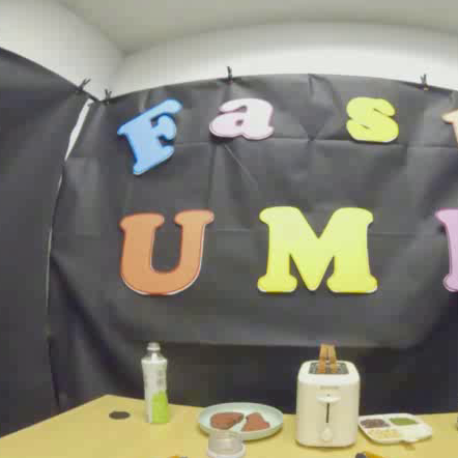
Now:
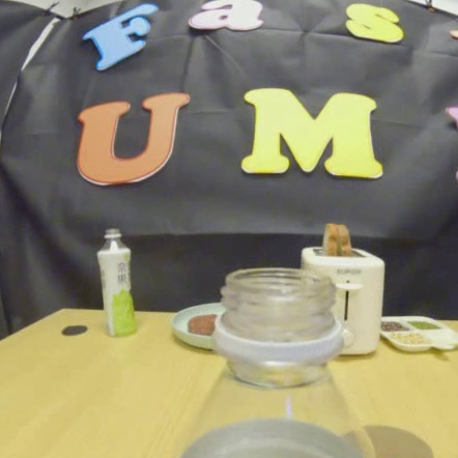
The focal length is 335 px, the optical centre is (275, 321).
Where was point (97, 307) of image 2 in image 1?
[139, 398]
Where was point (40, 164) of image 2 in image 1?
[88, 264]
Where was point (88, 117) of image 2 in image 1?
[128, 226]
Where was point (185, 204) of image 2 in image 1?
[212, 317]
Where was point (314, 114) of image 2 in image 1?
[318, 232]
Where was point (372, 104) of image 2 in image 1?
[369, 217]
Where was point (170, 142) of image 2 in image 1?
[199, 259]
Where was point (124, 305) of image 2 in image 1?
[161, 402]
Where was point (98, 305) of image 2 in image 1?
[140, 398]
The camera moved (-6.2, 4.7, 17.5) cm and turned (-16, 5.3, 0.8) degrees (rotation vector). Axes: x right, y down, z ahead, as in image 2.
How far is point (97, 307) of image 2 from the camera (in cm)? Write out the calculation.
Same point in image 1: (139, 398)
Lens distortion: too large to triangulate
Estimated depth ≈ 79.7 cm
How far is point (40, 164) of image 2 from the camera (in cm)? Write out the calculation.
Same point in image 1: (88, 264)
Lens distortion: too large to triangulate
Estimated depth ≈ 63.4 cm
